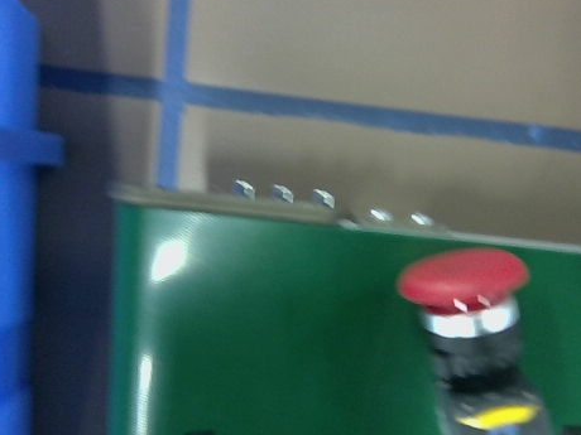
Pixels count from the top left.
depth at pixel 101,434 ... 293 mm
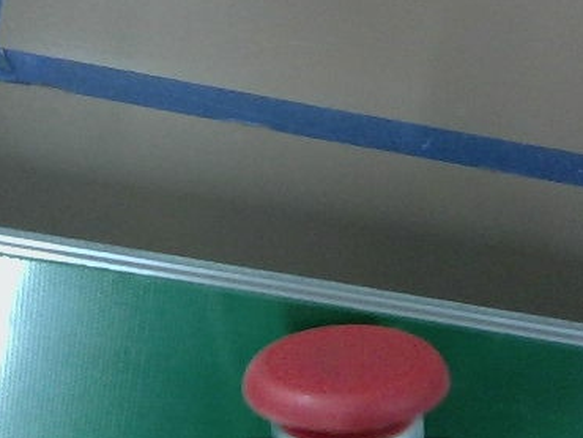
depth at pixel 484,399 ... 165 mm
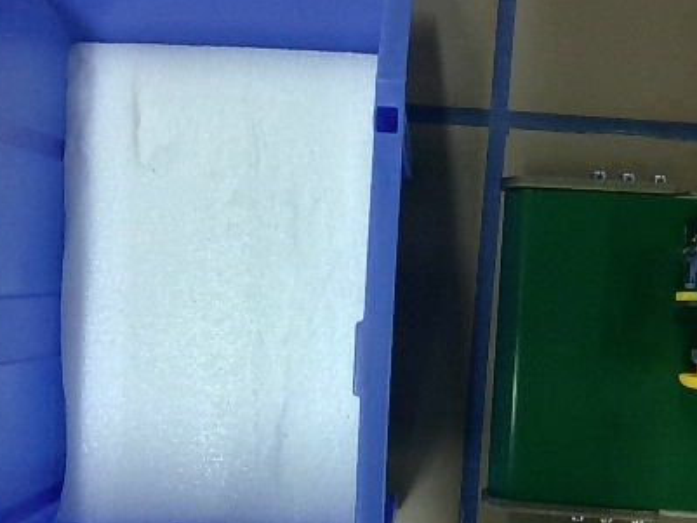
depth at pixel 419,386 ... 448 mm
